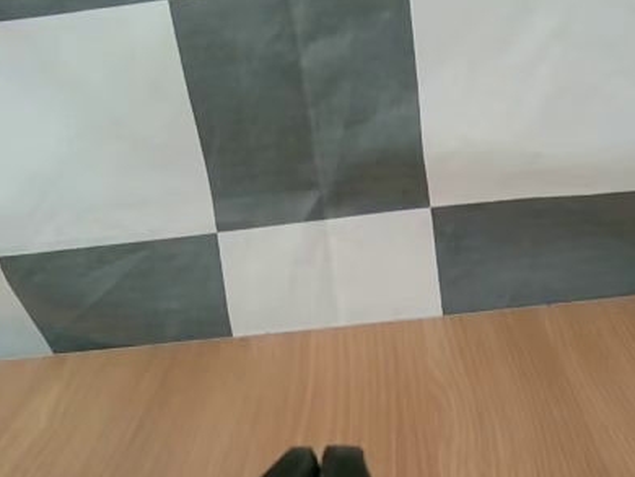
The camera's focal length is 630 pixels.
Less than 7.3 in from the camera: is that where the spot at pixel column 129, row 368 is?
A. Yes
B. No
B. No
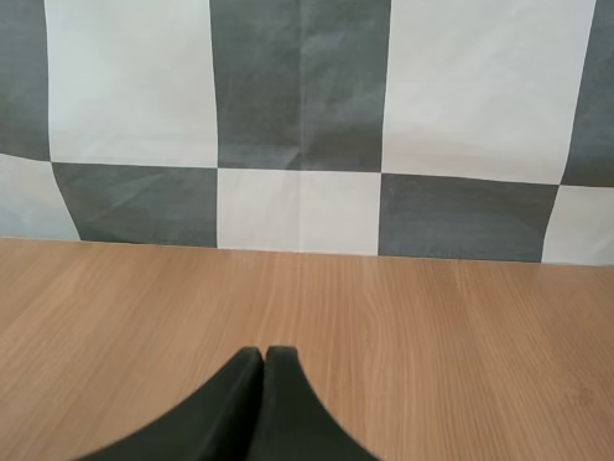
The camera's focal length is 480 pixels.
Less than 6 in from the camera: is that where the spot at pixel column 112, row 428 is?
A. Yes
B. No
B. No
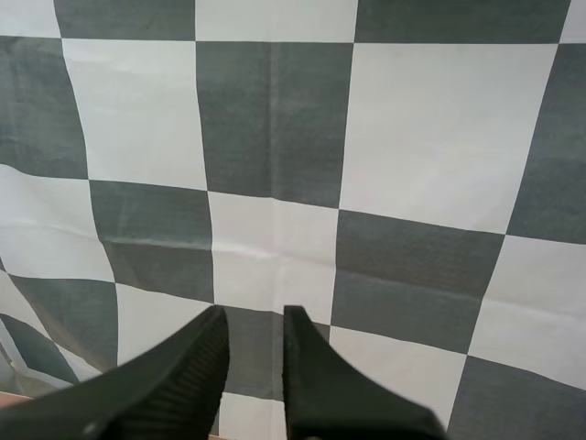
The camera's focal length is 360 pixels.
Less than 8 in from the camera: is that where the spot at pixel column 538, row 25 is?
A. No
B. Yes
A. No
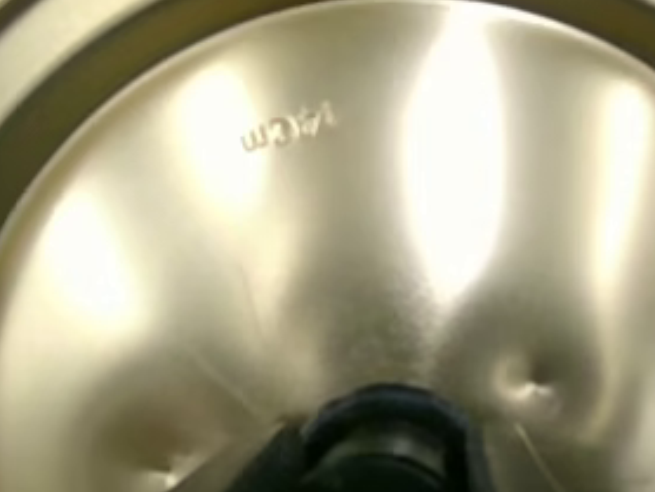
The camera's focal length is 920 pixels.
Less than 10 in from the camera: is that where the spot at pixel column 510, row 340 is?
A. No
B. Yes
B. Yes
